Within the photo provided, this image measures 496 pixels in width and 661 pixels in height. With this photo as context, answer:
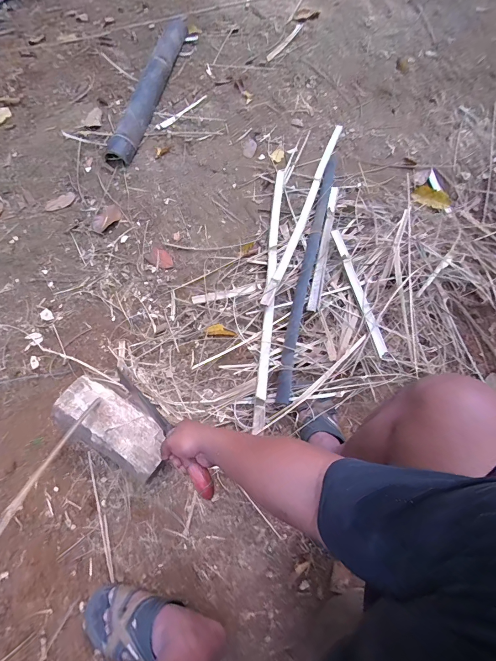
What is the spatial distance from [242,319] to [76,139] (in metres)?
0.98

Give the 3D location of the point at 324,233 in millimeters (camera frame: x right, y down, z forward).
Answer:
(234, -298, 1007)

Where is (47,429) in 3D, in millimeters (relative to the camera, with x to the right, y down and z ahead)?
(-499, 247, 815)

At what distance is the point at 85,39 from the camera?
1.49 metres

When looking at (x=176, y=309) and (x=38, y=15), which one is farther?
(x=38, y=15)

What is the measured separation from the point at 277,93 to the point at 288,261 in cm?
85.2

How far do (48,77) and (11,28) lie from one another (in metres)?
0.48

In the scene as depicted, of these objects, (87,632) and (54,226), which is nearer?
(87,632)

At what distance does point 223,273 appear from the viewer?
985mm

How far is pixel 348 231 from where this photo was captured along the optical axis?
1.05 m

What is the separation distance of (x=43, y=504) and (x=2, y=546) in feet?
0.33

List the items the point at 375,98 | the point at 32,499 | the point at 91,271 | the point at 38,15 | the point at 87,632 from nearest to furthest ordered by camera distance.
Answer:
1. the point at 87,632
2. the point at 32,499
3. the point at 91,271
4. the point at 375,98
5. the point at 38,15

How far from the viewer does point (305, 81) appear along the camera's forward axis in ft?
4.56

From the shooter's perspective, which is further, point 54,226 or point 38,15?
point 38,15

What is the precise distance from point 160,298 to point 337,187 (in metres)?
0.69

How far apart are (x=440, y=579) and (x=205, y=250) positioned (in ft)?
3.10

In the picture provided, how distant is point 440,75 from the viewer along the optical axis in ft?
4.74

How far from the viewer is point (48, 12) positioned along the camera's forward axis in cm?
159.6

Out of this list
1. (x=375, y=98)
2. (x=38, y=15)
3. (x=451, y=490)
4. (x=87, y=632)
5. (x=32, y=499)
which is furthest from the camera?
(x=38, y=15)

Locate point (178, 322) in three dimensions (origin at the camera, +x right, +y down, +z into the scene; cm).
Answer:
(-19.6, -2.4, 92.8)

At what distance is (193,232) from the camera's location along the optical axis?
1.05 metres

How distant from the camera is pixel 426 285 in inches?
36.31

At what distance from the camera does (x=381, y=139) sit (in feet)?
4.15
